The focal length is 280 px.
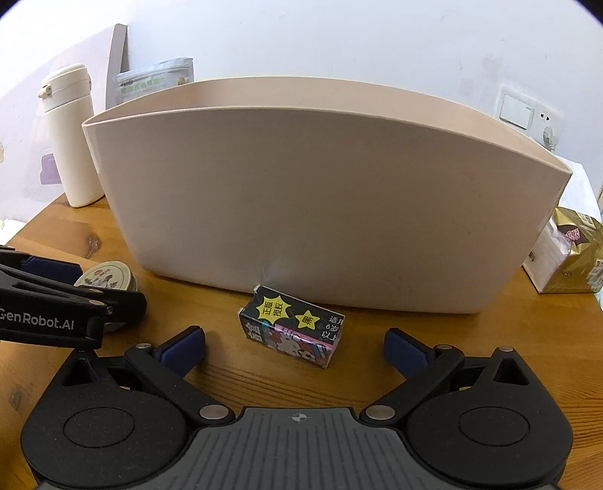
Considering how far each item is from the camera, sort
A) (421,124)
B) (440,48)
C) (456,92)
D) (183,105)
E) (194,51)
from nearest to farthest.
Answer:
1. (421,124)
2. (183,105)
3. (440,48)
4. (456,92)
5. (194,51)

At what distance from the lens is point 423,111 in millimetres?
238

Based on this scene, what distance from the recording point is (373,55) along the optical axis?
1.243ft

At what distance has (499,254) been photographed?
12.3 centimetres

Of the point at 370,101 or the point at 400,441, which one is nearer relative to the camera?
the point at 400,441

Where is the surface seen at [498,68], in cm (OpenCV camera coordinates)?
(36.7, -36.1, 32.0)

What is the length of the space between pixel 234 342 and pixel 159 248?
2.96 inches

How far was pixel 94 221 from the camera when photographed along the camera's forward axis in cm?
24.9

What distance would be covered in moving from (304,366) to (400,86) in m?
0.489

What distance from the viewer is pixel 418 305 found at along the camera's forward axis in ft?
0.530

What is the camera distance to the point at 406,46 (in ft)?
1.154

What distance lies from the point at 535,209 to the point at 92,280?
26.9 cm

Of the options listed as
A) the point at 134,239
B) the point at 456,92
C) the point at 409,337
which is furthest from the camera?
the point at 456,92

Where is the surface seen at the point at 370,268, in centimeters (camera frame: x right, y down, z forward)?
(3.7, 0.1, 14.2)

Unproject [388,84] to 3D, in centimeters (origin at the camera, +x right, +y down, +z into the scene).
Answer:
(16.1, -32.3, 40.8)

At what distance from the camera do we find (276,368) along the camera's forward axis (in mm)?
142

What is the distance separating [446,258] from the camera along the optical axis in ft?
0.422

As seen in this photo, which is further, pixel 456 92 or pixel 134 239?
pixel 456 92

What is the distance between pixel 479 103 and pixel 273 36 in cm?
39.9

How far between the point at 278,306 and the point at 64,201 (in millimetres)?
377

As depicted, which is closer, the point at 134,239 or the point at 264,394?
the point at 264,394

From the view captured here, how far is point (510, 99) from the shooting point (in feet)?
1.136

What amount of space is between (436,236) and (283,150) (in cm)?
7.8
